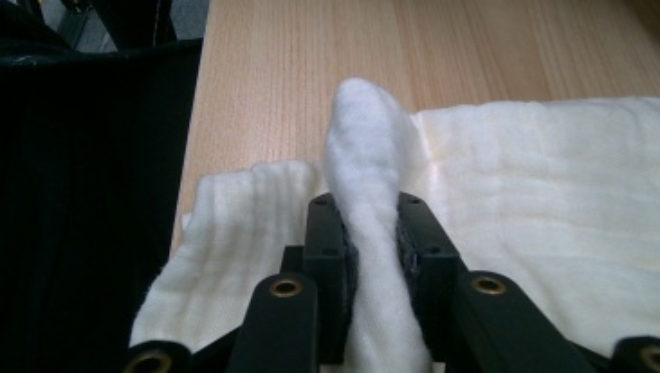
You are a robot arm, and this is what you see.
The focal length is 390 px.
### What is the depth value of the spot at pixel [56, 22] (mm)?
About 1292 millimetres

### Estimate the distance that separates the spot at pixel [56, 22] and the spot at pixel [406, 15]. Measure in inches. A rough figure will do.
About 60 inches

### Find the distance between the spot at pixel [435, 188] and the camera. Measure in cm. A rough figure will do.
About 10 centimetres

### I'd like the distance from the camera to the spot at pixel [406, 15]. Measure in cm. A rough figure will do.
About 16 centimetres

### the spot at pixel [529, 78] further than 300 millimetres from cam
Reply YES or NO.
NO

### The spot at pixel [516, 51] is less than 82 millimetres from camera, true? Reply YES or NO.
NO

